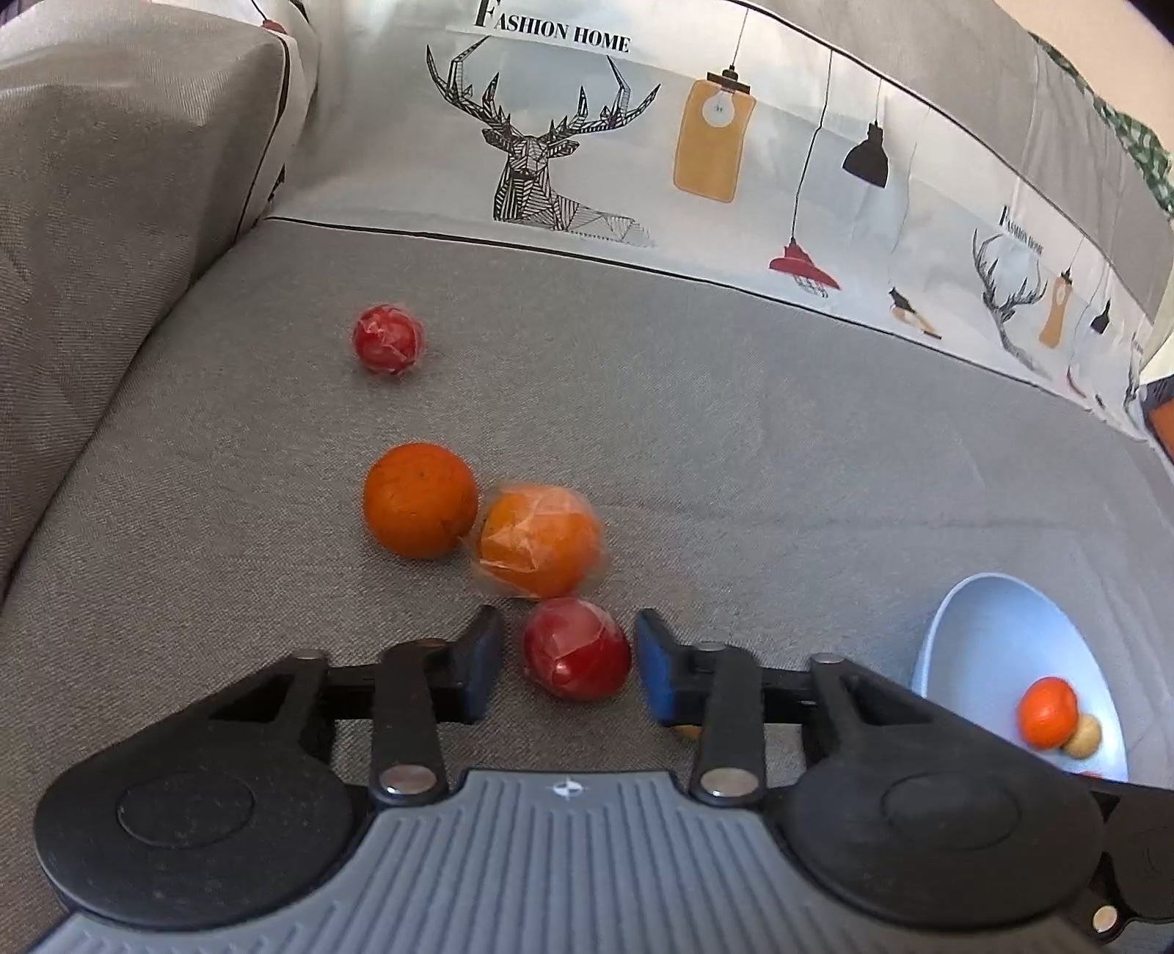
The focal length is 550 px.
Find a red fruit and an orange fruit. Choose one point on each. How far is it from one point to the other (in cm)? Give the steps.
Red fruit: at (577, 654), depth: about 14.9 cm
Orange fruit: at (417, 492), depth: about 16.4 cm
Offset across the image: about 6.7 cm
Depth offset = 16.4 - 14.9 = 1.5 cm
Total distance = sqrt(offset across the image^2 + depth offset^2) = sqrt(6.7^2 + 1.5^2) = 6.9 cm
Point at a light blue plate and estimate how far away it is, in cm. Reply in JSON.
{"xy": [996, 637], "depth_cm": 21.4}
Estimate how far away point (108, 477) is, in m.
0.140
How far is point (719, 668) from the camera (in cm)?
9.3
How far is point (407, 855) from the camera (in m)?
0.047
